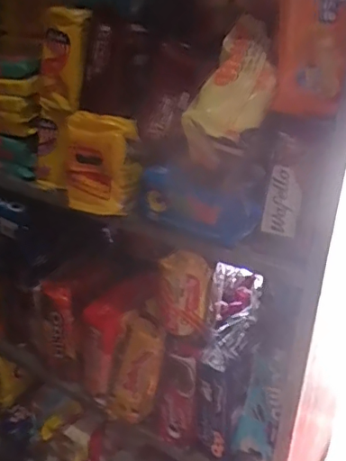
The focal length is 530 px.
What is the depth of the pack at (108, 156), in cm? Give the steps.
Edge pixels: (103, 114), (103, 215)
Real size ≈ 11.4 cm
Apparent size = 215 - 114 = 101 px
Distance from the camera = focal length × real size / apparent size = 530 × 11.4 / 101 = 59.8 cm
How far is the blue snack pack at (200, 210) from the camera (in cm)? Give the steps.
Edge pixels: (141, 179), (259, 222)
Real size ≈ 12.9 cm
Apparent size = √((259 - 141)² + (222 - 179)²) = 126 px
Distance from the camera = focal length × real size / apparent size = 530 × 12.9 / 126 = 54.3 cm
